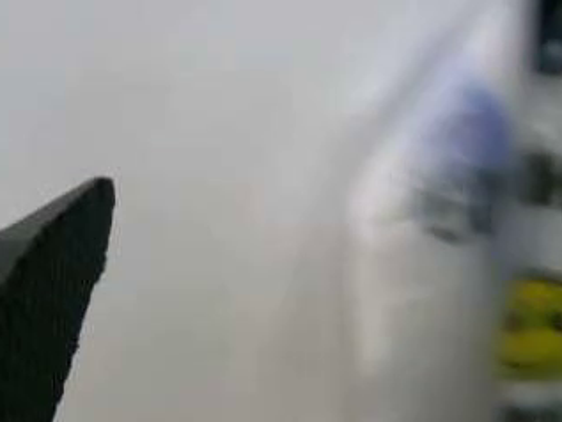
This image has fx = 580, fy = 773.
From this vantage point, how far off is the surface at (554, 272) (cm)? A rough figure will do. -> I'd say 41 cm.
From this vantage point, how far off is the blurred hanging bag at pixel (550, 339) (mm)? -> It's 421 mm away.
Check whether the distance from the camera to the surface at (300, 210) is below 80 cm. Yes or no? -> Yes.
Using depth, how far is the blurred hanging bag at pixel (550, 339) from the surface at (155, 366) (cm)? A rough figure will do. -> 29 cm
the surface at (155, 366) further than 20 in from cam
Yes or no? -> No.
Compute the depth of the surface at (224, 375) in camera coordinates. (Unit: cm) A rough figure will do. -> Looks like 41 cm.
